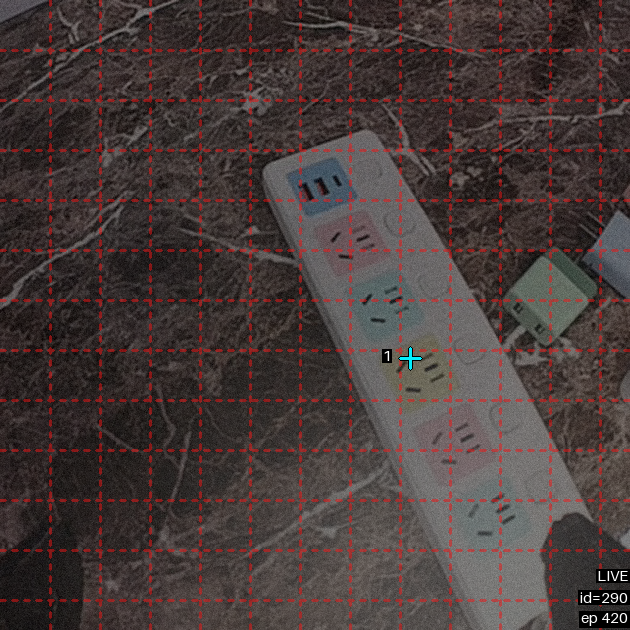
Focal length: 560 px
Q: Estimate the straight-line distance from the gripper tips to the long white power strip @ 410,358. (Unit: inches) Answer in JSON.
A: {"estimate_in": 7.9}
